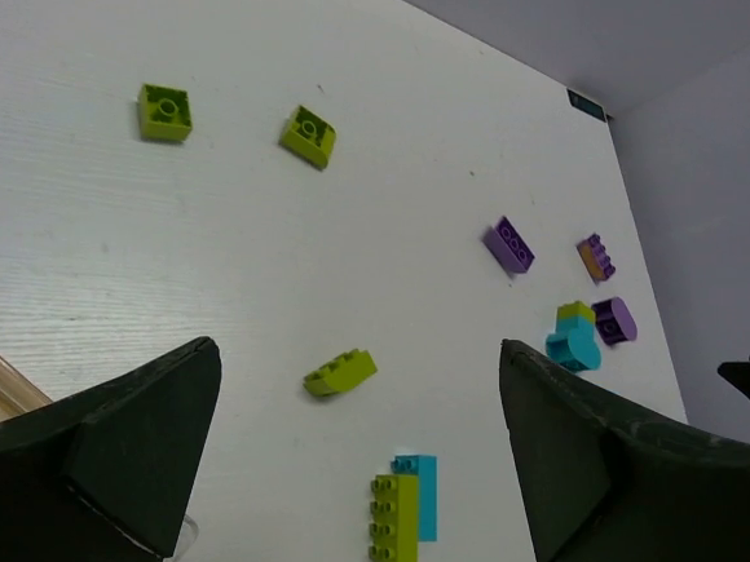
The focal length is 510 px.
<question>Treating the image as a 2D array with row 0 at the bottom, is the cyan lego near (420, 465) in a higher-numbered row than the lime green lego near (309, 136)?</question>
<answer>no</answer>
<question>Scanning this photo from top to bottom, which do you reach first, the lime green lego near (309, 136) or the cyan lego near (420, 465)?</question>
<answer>the lime green lego</answer>
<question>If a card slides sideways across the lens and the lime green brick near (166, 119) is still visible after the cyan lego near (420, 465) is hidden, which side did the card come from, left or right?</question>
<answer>right</answer>
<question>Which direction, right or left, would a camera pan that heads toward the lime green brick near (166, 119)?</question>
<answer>left</answer>
